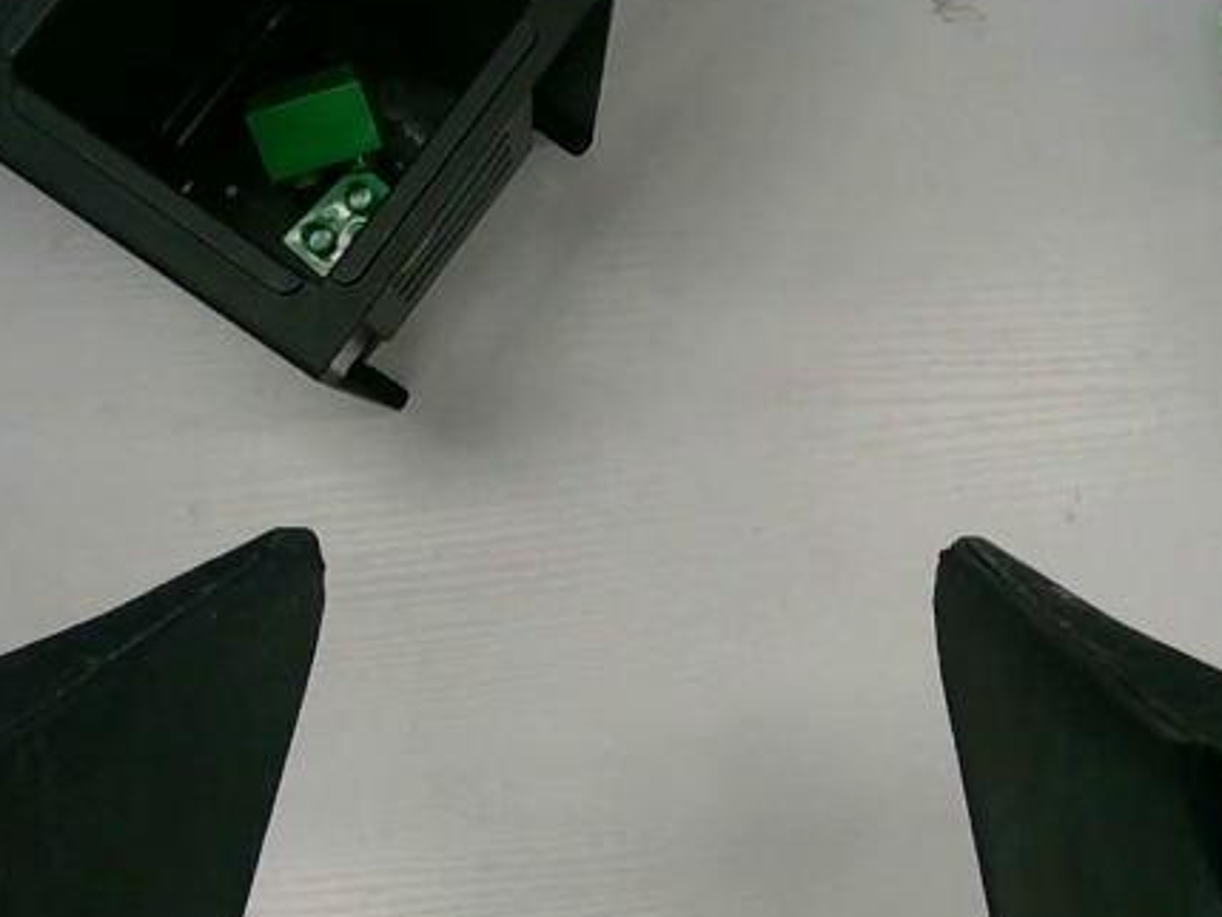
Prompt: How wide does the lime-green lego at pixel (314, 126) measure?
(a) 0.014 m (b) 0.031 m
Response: b

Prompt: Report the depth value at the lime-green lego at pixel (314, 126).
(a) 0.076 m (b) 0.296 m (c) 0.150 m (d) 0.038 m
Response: b

